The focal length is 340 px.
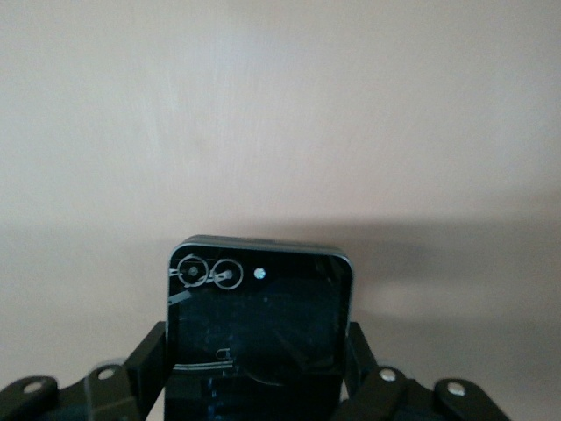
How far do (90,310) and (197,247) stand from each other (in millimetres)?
101

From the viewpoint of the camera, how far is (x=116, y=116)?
0.175 metres

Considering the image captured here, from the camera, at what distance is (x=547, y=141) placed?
0.535 ft

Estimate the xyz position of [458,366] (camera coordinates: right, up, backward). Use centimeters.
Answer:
(9.1, -8.0, -17.4)

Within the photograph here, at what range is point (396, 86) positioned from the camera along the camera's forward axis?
6.51 inches

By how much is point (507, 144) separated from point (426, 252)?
0.066m

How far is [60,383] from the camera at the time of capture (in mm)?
189

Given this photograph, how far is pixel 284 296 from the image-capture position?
0.130 metres

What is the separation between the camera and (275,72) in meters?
0.168

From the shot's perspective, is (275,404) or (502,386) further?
(502,386)

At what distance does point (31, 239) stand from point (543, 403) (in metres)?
0.284

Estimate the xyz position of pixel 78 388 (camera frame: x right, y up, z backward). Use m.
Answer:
(-0.065, -0.056, -0.107)

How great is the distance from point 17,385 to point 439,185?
0.183m

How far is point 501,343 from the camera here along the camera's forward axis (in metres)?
0.172

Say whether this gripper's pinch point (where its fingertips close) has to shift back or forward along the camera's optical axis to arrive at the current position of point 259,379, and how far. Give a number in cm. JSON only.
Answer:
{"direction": "back", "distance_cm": 3.2}

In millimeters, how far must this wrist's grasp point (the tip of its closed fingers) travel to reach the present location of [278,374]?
33

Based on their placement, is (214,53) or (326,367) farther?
(214,53)

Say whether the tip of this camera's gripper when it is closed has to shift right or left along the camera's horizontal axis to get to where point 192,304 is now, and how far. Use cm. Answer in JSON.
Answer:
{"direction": "left", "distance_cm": 2.4}

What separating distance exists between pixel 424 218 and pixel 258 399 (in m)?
0.113

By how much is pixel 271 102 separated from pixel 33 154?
13.0 cm

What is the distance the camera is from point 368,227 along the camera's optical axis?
17.2 cm

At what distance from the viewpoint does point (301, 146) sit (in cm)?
17.1

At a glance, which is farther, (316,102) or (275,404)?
(316,102)

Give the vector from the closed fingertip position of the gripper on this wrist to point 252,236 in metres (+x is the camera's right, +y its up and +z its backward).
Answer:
(-0.005, 0.047, -0.012)

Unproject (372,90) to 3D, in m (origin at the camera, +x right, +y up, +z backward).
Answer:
(0.044, 0.060, -0.166)
